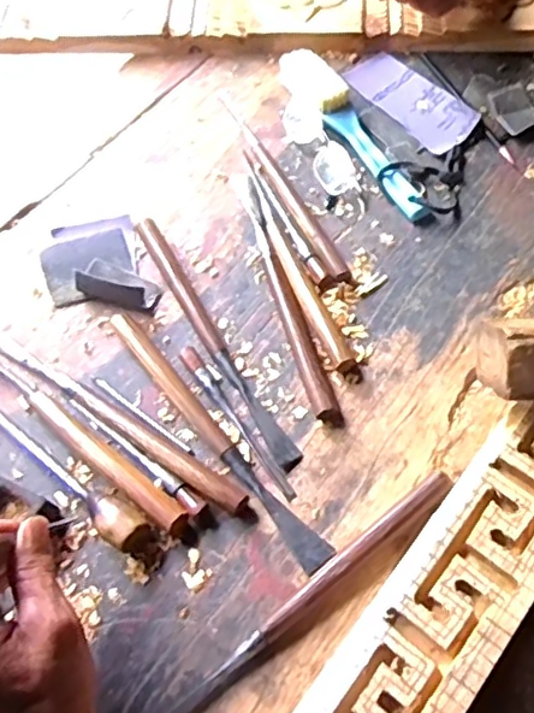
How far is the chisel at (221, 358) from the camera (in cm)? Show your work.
Endpoints: (139, 221), (295, 466)
Real span ≈ 23.4 cm
Span in pixels = √((295 - 139)² + (466 - 221)²) = 290 px
Focal length ≈ 690 px
Distance = focal length · real span / span in pixels = 690 · 23.4 / 290 = 55.7 cm
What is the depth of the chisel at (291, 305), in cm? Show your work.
Endpoints: (235, 179), (333, 425)
Real span ≈ 22.3 cm
Span in pixels = √((333 - 235)² + (425 - 179)²) = 265 px
Distance = focal length · real span / span in pixels = 690 · 22.3 / 265 = 58.1 cm
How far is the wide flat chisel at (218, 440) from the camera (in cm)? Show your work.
Endpoints: (110, 320), (323, 565)
Real span ≈ 24.4 cm
Span in pixels = √((323 - 110)² + (565 - 320)²) = 325 px
Distance = focal length · real span / span in pixels = 690 · 24.4 / 325 = 51.8 cm
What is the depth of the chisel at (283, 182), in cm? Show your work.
Endpoints: (220, 96), (347, 282)
Real span ≈ 20.8 cm
Span in pixels = √((347 - 220)² + (282 - 96)²) = 225 px
Distance = focal length · real span / span in pixels = 690 · 20.8 / 225 = 63.8 cm
